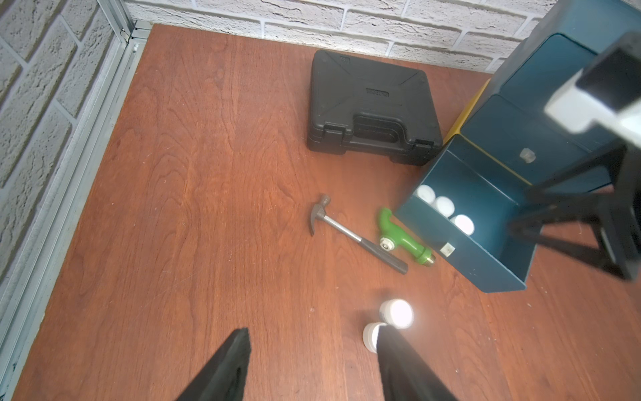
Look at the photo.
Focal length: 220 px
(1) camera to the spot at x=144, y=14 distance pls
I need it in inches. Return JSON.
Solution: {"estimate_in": 18.9}
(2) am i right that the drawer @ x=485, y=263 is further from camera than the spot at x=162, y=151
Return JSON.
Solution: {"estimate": false}
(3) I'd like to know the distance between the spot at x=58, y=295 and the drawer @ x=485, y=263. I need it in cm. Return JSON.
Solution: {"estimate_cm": 55.6}
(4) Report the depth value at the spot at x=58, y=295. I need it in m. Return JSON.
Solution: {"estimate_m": 0.272}
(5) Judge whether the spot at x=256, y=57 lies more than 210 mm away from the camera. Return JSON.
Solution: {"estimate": true}
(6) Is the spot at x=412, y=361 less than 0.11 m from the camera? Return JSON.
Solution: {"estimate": true}
